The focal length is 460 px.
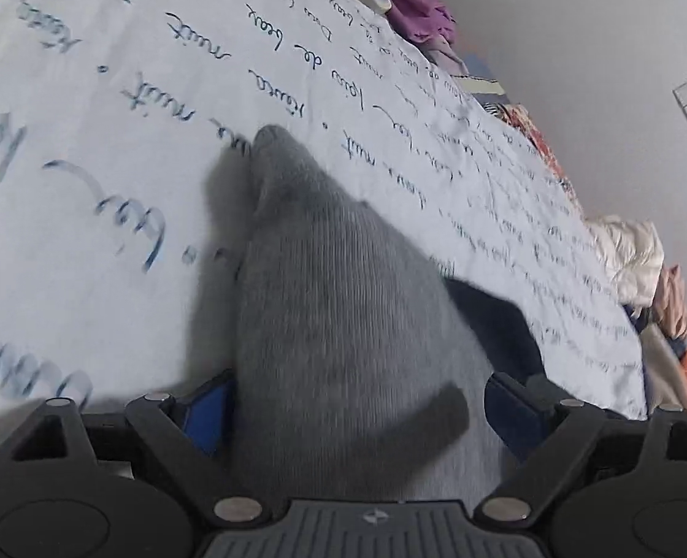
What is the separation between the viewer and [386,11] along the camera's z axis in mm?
750

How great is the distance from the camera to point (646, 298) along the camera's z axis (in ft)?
2.617

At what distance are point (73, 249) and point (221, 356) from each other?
6.2 cm

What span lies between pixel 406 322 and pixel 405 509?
92 mm

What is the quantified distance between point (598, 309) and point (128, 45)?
684 millimetres

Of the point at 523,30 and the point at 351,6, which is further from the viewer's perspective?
the point at 523,30

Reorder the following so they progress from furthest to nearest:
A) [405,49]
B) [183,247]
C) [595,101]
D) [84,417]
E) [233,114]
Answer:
[595,101] → [405,49] → [233,114] → [183,247] → [84,417]

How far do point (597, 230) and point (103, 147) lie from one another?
0.922 metres

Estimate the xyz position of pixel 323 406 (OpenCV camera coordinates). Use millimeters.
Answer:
(-6, 37, 128)

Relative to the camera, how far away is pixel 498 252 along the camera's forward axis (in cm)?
44.3

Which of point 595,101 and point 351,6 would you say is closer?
point 351,6

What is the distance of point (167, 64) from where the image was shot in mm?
195

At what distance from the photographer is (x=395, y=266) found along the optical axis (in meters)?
0.161

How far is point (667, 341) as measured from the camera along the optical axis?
0.963 metres

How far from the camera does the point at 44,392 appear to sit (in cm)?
10.2

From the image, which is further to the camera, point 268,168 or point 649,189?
point 649,189

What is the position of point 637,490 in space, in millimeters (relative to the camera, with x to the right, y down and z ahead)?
(48, 36, 59)

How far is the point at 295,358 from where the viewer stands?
13.5 centimetres

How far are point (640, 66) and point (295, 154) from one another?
6.887 feet

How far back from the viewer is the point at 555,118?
1792 millimetres

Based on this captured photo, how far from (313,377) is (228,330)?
0.045 meters

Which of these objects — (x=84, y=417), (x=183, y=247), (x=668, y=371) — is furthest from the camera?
(x=668, y=371)

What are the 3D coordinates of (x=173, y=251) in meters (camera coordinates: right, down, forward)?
(-0.061, -0.010, 0.156)
